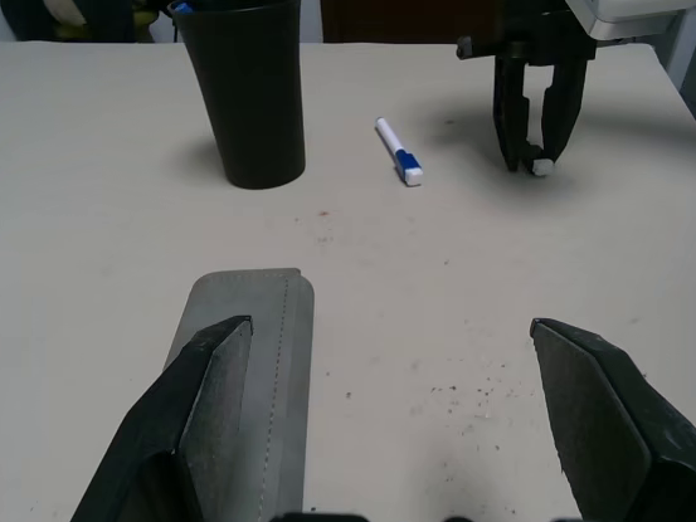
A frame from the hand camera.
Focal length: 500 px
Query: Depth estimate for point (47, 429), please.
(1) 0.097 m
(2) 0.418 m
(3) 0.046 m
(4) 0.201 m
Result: 4
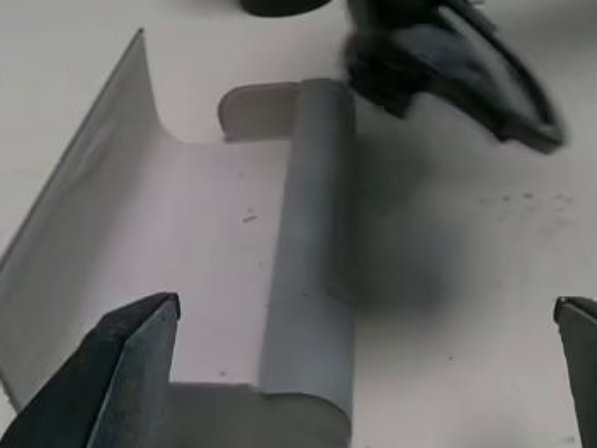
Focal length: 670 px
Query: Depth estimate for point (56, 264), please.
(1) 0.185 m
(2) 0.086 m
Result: 1
